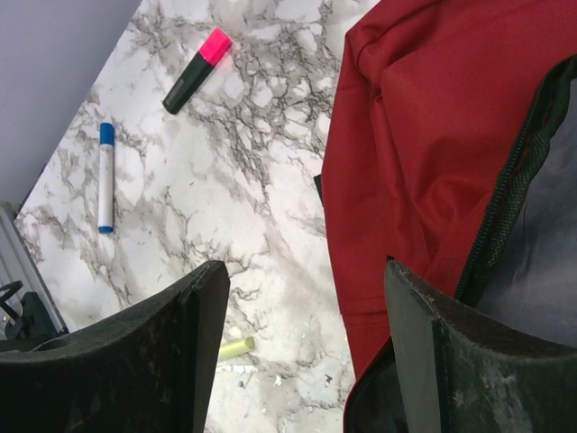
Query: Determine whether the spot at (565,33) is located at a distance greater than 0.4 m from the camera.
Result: No.
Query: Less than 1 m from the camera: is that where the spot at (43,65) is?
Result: Yes.
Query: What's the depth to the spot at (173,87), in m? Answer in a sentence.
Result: From the viewpoint of this photo, the spot at (173,87) is 0.448 m away.
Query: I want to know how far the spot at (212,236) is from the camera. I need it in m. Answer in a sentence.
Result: The spot at (212,236) is at a depth of 0.391 m.
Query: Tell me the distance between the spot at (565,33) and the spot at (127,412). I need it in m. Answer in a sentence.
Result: As the crow flies, the spot at (565,33) to the spot at (127,412) is 0.260 m.
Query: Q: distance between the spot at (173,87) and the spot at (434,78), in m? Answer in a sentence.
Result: Between the spot at (173,87) and the spot at (434,78), the distance is 0.316 m.
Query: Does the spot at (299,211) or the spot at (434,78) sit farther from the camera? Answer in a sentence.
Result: Between the spot at (434,78) and the spot at (299,211), the one that lies farther from the camera is the spot at (299,211).
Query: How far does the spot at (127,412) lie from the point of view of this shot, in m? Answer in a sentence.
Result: The spot at (127,412) has a depth from the camera of 0.075 m.
